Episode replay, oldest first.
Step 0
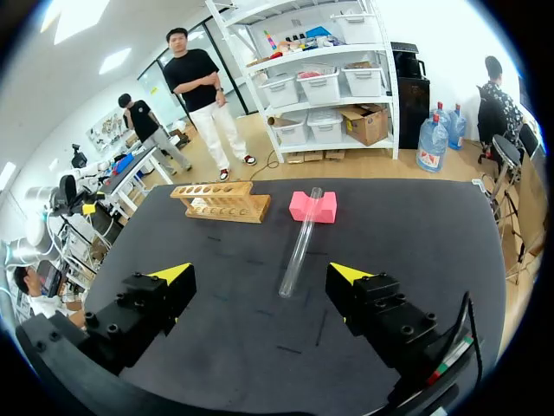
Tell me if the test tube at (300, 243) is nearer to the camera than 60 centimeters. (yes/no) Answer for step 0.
yes
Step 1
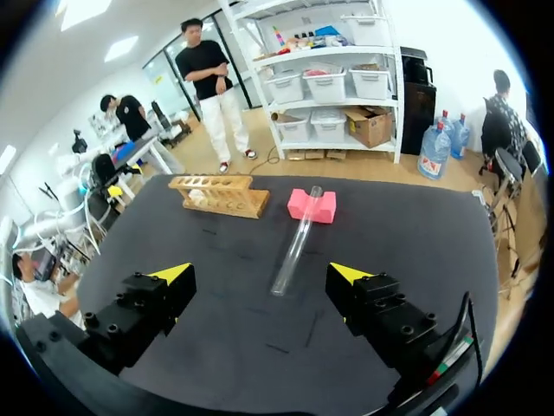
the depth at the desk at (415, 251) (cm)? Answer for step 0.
21.2
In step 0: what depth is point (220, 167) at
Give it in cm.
198.5
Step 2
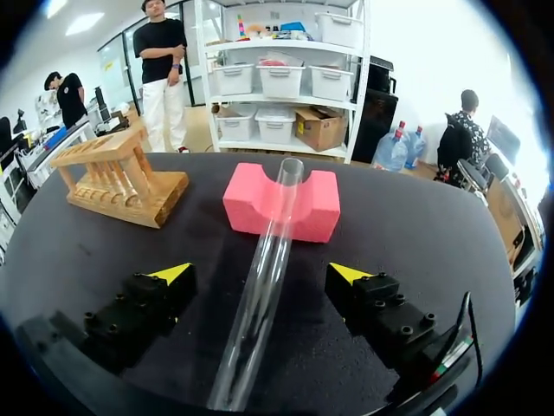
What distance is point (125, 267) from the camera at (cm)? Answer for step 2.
11.8
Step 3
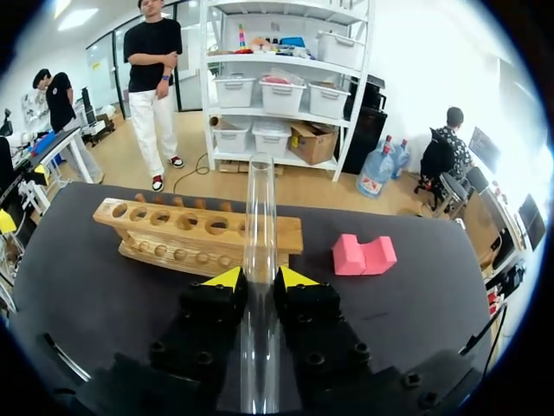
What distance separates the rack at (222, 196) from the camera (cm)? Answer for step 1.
42.1
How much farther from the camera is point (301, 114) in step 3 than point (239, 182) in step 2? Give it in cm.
104.9
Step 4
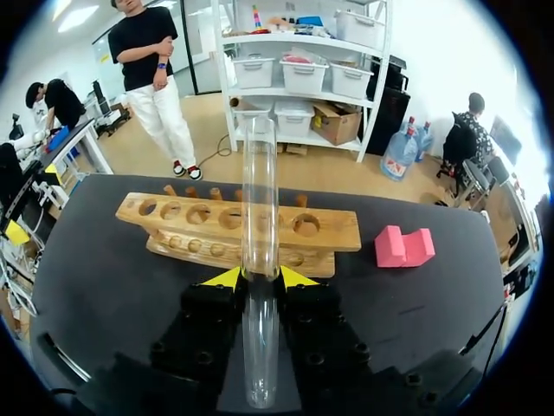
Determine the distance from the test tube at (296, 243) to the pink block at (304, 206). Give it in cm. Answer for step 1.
7.3
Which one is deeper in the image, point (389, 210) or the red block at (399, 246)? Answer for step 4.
point (389, 210)
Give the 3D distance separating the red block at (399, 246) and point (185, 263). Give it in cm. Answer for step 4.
26.3
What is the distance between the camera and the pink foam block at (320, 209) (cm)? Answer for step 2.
11.3
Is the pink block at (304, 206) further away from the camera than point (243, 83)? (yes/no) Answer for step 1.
no
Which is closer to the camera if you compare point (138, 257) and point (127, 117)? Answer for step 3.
point (138, 257)
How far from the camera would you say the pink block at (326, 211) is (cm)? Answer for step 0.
29.6
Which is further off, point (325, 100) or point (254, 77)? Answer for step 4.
point (325, 100)
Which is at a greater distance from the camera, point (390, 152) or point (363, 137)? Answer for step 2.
point (363, 137)
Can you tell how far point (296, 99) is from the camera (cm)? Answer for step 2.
108.5
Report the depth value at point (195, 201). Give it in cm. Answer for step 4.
16.0
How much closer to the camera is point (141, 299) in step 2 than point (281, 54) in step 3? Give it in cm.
92.8
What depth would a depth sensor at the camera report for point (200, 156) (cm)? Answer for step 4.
162.0
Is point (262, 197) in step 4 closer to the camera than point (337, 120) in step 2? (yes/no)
yes
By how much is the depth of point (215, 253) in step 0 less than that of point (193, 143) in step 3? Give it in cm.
165.1
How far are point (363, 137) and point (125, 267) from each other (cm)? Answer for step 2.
169.9
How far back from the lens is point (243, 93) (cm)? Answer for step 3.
113.0
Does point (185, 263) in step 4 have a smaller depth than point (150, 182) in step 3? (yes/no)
yes
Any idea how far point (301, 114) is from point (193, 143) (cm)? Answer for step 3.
140.3
